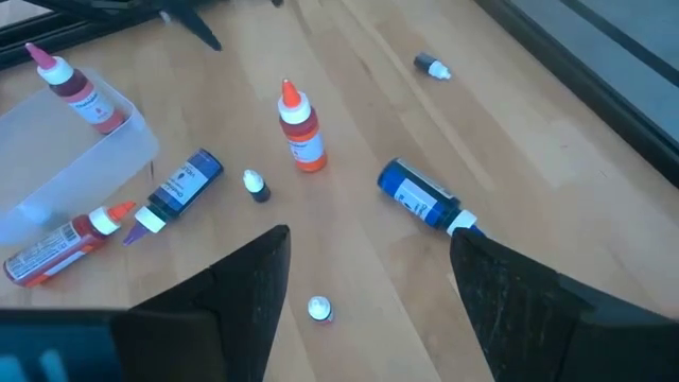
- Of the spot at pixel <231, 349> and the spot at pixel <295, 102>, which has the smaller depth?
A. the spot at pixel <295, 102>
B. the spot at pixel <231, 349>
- B
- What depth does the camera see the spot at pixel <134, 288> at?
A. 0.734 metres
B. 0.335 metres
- B
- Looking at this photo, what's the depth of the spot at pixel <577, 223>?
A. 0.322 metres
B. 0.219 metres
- A
